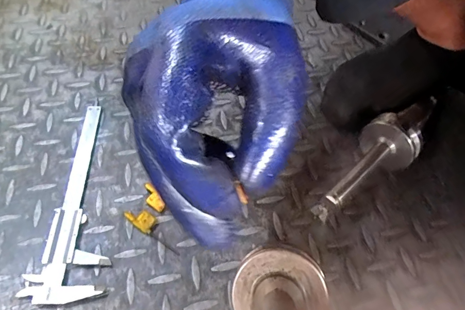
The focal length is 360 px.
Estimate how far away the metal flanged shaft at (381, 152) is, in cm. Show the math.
Edge pixels: (312, 212), (436, 100)
Real span ≈ 19.1 cm
Span in the image = √((436 − 312)² + (212 − 100)²) = 167 px
Depth = focal length × real span ÷ span in the image = 360 × 19.1 ÷ 167 = 41.2 cm
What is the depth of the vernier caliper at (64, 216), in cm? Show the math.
Edge pixels: (99, 105), (24, 298)
Real span ≈ 21.8 cm
Span in the image = √((99 − 24)² + (298 − 105)²) = 207 px
Depth = focal length × real span ÷ span in the image = 360 × 21.8 ÷ 207 = 37.9 cm
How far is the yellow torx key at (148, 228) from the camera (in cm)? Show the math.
Edge pixels: (123, 214), (179, 254)
Real span ≈ 6.8 cm
Span in the image = √((179 − 123)² + (254 − 214)²) = 69 px
Depth = focal length × real span ÷ span in the image = 360 × 6.8 ÷ 69 = 35.5 cm
